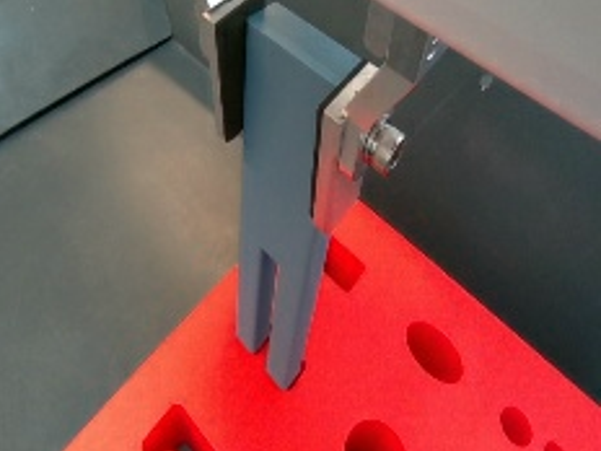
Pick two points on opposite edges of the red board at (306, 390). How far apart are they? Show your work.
Real span: about 27.1 cm
Edges: (120, 390), (576, 390)
Span in the image = 576 - 120 = 456 px
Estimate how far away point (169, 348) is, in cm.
23.7
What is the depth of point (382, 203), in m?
0.36
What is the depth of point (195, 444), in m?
0.23
